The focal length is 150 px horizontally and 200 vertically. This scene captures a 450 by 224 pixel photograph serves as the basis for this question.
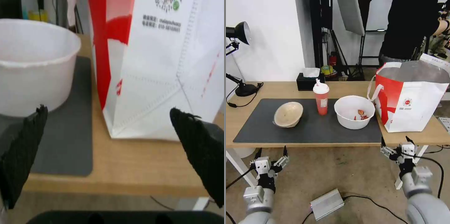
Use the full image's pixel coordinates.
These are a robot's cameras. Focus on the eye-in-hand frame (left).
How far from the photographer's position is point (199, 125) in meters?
0.099

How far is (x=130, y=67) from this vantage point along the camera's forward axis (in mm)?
238

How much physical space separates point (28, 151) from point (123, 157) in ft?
0.648

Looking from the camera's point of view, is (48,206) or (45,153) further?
(48,206)

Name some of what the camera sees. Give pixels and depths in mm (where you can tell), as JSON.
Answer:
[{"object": "takeout bag", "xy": [165, 68], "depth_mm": 243}, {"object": "white bowl", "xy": [18, 62]}]

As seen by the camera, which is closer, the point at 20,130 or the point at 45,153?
the point at 20,130

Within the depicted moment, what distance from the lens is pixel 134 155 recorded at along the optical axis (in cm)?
27.8

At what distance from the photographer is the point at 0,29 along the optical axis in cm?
33.4

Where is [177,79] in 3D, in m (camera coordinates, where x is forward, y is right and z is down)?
(0.252, 0.103, -0.039)

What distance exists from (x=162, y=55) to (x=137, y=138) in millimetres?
121

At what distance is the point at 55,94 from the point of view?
11.09 inches

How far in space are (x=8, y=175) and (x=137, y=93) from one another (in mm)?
213

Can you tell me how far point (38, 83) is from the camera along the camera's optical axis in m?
0.240

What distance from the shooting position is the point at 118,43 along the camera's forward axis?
9.15 inches

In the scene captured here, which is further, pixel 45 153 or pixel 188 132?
pixel 45 153

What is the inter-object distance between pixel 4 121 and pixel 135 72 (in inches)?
9.47

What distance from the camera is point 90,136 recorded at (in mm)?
286

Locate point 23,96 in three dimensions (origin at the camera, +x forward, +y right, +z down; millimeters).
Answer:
(242, -150, -20)
